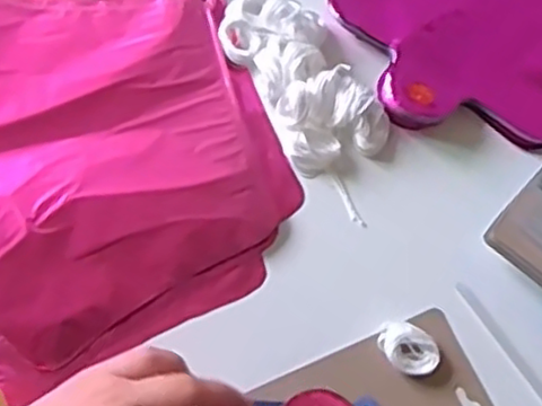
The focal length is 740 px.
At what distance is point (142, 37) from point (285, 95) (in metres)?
0.098

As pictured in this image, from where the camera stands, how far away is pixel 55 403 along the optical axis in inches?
13.95

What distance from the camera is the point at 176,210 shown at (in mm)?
428

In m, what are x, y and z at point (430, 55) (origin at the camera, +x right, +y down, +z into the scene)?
(0.098, -0.091, 0.476)

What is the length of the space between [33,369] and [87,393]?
2.57 inches

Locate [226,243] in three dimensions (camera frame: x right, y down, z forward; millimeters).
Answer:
(-26, 23, 431)

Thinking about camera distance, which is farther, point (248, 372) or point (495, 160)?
point (495, 160)

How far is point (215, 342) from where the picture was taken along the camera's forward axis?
0.419 meters

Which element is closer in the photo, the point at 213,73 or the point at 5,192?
the point at 5,192

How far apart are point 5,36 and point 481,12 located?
11.98 inches

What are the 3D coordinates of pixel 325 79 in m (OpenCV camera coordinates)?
(0.032, -0.075, 0.459)

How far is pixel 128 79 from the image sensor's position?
1.497ft

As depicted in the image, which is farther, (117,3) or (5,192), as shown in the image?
(117,3)

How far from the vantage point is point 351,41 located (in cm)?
48.0

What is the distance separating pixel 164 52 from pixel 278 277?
6.24 inches

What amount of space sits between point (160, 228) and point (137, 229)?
14 mm

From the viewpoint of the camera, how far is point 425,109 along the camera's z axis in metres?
0.458

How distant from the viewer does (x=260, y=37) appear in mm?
469

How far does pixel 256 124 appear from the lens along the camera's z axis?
0.458 meters

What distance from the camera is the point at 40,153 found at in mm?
434

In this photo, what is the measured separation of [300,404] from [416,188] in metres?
0.150
